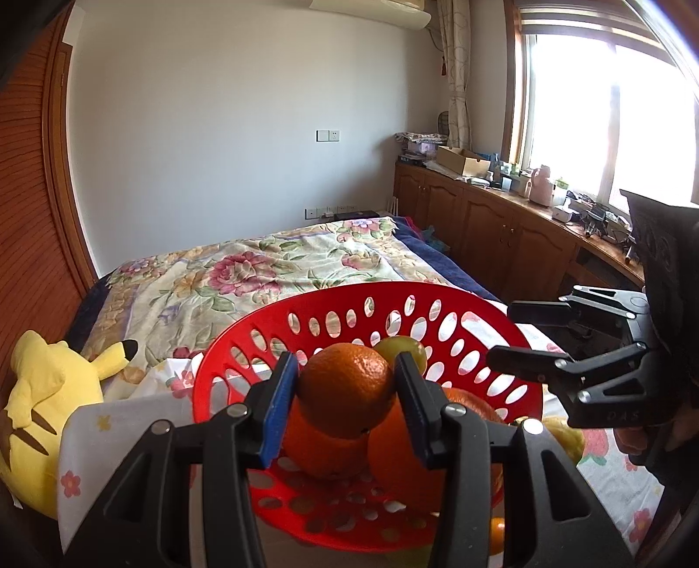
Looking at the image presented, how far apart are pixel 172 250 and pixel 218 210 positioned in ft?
1.542

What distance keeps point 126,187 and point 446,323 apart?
2016mm

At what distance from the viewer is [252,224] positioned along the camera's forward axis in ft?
6.028

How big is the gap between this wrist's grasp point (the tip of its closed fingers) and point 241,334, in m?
0.108

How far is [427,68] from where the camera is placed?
1.554 meters

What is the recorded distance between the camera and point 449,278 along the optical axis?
0.966m

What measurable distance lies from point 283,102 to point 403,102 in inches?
36.72

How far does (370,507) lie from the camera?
0.135m

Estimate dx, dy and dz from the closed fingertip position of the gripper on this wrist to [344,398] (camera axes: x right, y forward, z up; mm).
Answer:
(0, -34, -7)

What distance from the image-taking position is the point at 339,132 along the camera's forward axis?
168.9cm

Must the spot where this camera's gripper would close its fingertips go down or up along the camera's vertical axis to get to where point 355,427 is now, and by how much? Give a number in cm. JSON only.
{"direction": "down", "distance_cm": 2.0}

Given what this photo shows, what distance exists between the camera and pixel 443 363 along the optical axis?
24.2 cm

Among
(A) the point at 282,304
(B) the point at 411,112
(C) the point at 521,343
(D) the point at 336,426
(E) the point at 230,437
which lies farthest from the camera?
(B) the point at 411,112

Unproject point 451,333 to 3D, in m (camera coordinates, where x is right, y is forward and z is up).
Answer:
(0.107, 0.255, -0.044)

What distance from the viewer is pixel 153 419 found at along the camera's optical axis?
0.203 meters

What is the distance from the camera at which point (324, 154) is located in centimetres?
175.6

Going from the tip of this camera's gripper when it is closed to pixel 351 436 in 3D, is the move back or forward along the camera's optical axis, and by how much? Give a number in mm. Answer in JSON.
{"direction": "back", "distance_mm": 30}

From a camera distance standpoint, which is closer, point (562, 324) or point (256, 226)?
point (562, 324)

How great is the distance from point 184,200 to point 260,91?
0.891 metres

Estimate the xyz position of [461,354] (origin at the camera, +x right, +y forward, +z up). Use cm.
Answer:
(10.8, 22.9, -6.0)

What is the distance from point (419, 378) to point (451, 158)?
1773 mm

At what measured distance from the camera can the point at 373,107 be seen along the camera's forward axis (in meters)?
1.655

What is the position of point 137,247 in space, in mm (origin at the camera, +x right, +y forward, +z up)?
(-1539, 1518, 312)

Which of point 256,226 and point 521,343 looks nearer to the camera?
point 521,343

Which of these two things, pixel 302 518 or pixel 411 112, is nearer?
pixel 302 518

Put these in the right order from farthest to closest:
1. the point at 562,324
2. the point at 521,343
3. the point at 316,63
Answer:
the point at 316,63 → the point at 521,343 → the point at 562,324

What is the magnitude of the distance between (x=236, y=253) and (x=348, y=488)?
103.3cm
